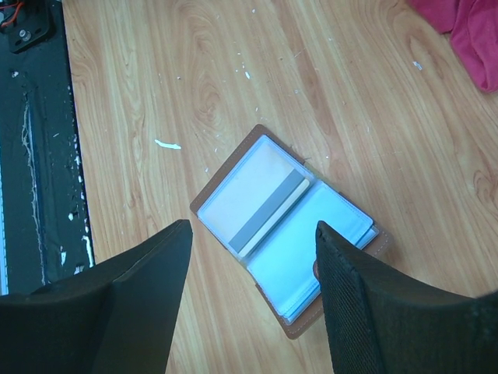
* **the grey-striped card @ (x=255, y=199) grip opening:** 5.9 centimetres
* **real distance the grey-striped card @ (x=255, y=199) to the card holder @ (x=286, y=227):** 3.6 centimetres
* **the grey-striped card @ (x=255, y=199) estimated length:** 9.3 centimetres
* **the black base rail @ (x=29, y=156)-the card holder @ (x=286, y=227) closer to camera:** the card holder
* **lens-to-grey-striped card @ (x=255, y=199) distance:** 28.7 centimetres
